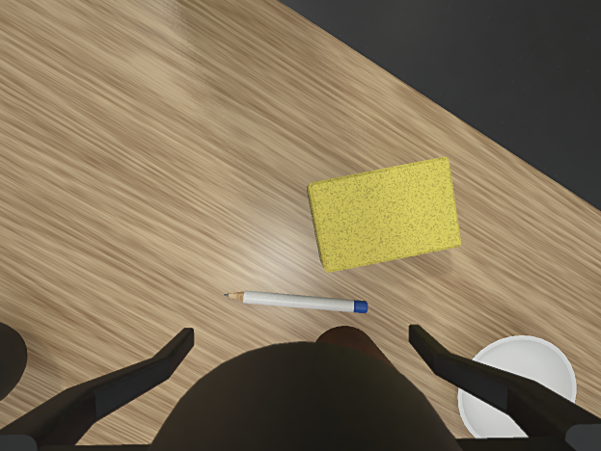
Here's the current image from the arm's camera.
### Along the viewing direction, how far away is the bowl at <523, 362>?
8.7 inches

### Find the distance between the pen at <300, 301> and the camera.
8.2 inches

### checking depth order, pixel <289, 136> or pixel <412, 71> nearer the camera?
pixel <289, 136>

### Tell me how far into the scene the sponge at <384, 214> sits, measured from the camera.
7.2 inches

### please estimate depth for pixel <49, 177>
8.1 inches

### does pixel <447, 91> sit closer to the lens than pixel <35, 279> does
no

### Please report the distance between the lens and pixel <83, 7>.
7.8 inches

